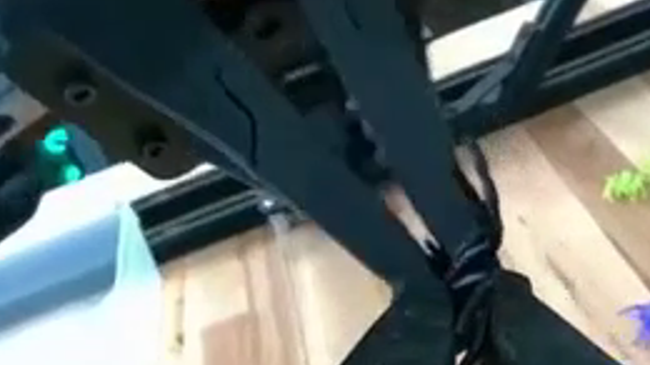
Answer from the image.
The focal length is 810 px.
Depth of pixel (626,11) from the viewer in centimetres? Format: JSON
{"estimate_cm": 62.3}
When you look at this picture and think about how far things are from the camera, which would you say is nearer, the dark trinket located at (461,286) or pixel (36,6)? Format: JSON
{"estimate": "dark trinket located at (461,286)"}
Which is nearer in depth, pixel (26,196) or pixel (468,71)? Format: JSON
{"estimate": "pixel (26,196)"}
Would you say pixel (633,118) sits under 40 centimetres away from the camera? Format: JSON
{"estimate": false}
What's the depth of pixel (516,126) in this frame in centimetres? Format: JSON
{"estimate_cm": 59.0}
